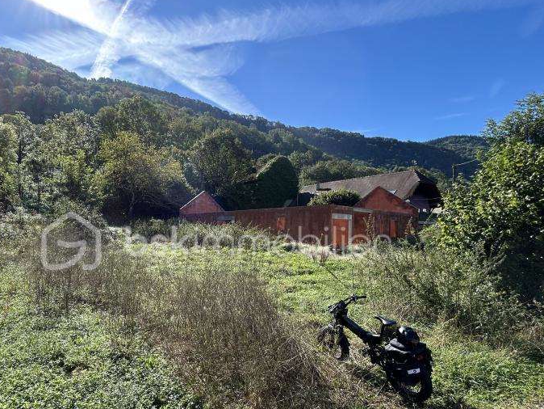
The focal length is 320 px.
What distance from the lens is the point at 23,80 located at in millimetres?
59966

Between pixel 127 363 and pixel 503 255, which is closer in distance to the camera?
pixel 127 363

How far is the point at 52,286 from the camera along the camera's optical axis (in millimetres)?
5896

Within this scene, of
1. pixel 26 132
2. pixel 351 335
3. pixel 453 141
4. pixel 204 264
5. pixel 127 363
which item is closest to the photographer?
pixel 127 363

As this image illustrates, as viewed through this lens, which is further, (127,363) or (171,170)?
(171,170)

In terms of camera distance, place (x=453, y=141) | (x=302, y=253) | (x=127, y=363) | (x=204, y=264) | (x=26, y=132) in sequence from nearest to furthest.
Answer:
(x=127, y=363) → (x=204, y=264) → (x=302, y=253) → (x=26, y=132) → (x=453, y=141)

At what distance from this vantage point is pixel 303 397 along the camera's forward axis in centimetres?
309

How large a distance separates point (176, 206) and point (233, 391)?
22.7 m

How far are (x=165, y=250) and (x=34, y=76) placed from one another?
7405 cm

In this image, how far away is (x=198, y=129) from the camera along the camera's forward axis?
46239mm

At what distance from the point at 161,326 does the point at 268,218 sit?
1380 cm

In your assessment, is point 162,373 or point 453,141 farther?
point 453,141

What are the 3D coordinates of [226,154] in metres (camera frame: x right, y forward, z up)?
(-4.74, 31.23, 4.62)

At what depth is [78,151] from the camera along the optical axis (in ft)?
65.2

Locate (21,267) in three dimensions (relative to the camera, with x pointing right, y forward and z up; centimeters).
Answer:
(-673, 737, -167)

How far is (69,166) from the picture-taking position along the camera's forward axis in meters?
18.5

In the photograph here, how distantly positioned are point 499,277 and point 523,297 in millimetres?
828

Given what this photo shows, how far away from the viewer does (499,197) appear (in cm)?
688

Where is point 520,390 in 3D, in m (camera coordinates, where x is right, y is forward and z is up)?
(3.03, 4.38, -2.36)

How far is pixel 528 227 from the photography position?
6592mm

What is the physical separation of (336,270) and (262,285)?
5.25 m

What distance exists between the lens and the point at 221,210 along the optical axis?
24.5m

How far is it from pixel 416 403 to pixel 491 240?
4.27 m
